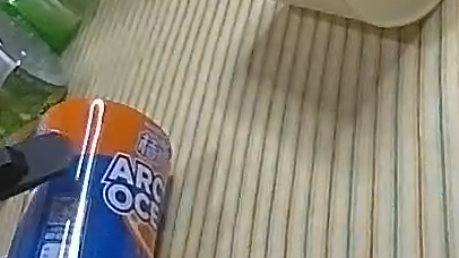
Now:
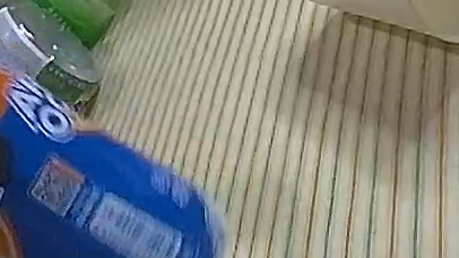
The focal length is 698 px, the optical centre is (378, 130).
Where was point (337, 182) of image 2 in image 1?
[279, 167]
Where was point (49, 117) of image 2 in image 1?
moved
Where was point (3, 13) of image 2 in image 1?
out of view
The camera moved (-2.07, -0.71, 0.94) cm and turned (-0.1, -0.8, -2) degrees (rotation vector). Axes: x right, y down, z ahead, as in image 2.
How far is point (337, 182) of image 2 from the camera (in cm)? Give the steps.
In image 1: (279, 167)
Lens distortion: small
Corrected for the turn = (279, 167) rotated by (0.1, 0.8, 2) degrees = (288, 162)
Parallax in x = 288 − 337 = -49 px
Pixels from centre = 288 − 378 = -90 px
Depth = (focal length × move right − pixels from centre × move ahead) ÷ parallax = (698 × (-2.07) − (-90) × 0.94) ÷ (-49) = (-1444.86 − (-84.6)) ÷ (-49) = -1360.26 ÷ (-49) = 27.8 cm
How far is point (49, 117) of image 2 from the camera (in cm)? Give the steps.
In image 1: it moved, so can't triangulate
Depth by eye ≈ 20.6 cm
